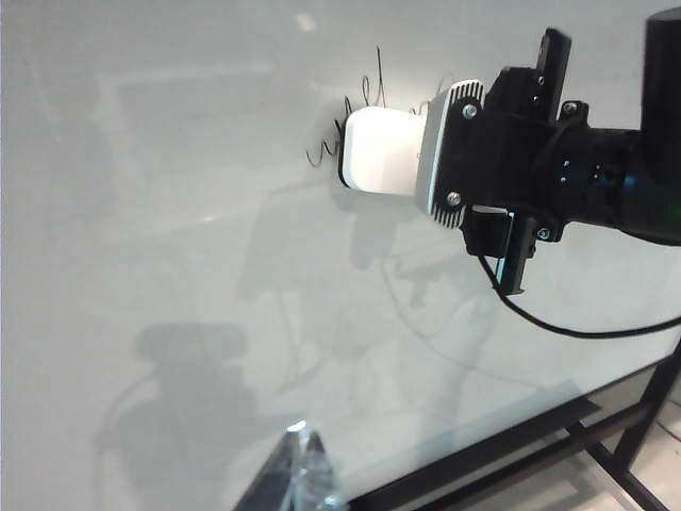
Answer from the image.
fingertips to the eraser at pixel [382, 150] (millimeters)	313
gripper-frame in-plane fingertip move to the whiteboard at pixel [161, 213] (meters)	left by 0.126; down by 0.059
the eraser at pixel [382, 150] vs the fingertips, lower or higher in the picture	higher
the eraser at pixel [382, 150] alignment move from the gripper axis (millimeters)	right by 32; down by 32
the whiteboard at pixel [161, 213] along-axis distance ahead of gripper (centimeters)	24.7
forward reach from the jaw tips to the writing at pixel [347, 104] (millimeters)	306
